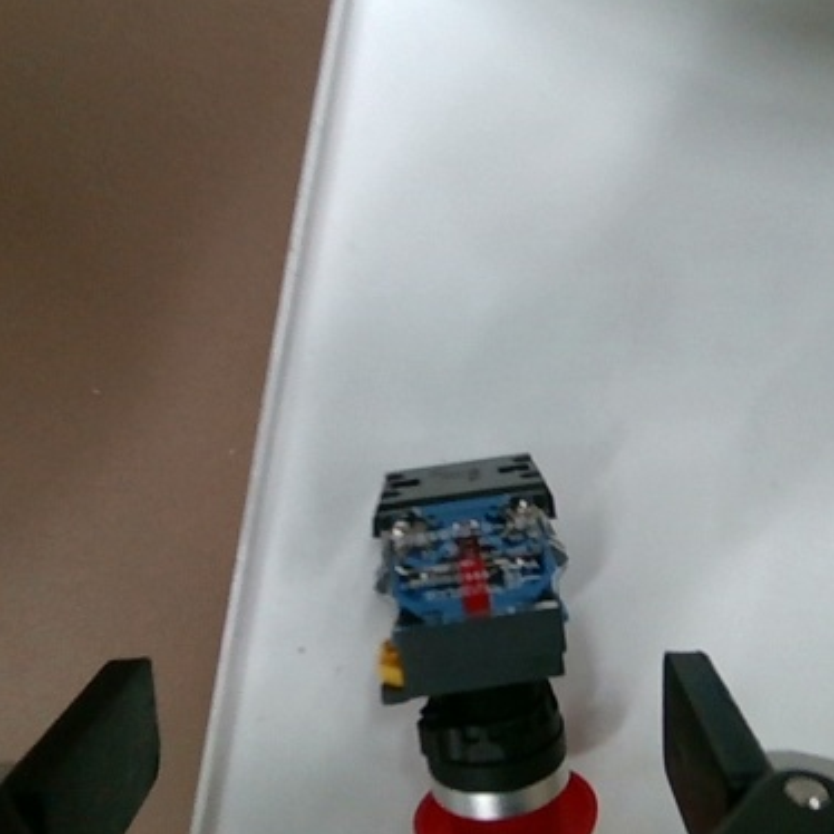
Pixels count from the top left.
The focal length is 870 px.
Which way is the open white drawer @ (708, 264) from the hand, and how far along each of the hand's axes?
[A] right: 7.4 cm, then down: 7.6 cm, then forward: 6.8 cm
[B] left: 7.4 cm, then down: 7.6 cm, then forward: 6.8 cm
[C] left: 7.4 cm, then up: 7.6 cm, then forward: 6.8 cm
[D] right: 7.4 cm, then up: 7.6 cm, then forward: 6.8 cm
D
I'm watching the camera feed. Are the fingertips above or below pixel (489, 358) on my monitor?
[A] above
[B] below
B
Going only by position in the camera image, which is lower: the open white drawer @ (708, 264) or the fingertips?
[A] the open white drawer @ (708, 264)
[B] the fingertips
B
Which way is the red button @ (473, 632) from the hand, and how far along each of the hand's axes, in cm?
Right: 1.2 cm, then up: 0.1 cm, then forward: 1.5 cm
